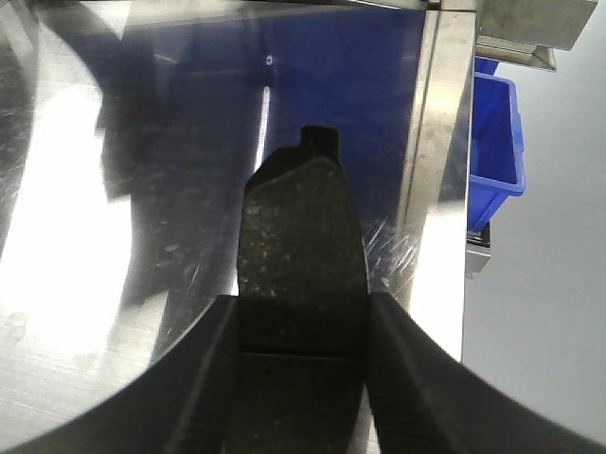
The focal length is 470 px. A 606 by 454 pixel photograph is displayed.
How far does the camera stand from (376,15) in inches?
21.59

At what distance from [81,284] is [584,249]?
1264 millimetres

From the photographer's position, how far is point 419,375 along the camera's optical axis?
0.08m

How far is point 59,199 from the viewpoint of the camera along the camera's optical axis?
374 mm

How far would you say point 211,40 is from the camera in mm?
528

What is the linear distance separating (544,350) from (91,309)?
3.418ft

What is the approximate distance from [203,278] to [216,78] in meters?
0.25

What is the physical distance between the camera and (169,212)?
36.1 centimetres

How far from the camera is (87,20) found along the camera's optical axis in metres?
0.58

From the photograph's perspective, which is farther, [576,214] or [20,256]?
[576,214]

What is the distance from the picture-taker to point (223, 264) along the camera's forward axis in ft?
1.07

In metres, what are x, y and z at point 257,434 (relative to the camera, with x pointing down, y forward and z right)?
(0.056, 0.117, -0.011)

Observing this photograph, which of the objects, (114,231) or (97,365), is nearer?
(97,365)

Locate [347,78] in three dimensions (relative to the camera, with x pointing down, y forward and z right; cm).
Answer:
(-13.4, 47.1, 4.4)

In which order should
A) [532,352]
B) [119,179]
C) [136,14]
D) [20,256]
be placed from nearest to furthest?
[20,256], [119,179], [136,14], [532,352]

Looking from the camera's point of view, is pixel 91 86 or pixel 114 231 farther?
pixel 91 86

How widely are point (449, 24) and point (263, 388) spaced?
50.7cm

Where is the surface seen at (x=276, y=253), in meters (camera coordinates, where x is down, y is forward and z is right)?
(0.012, 0.128, -0.007)

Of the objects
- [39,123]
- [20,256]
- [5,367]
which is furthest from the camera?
[39,123]

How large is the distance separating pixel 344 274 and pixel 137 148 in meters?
0.34

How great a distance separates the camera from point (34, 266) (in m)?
0.33

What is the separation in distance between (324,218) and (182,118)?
0.35 metres

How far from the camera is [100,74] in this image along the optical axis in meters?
0.49
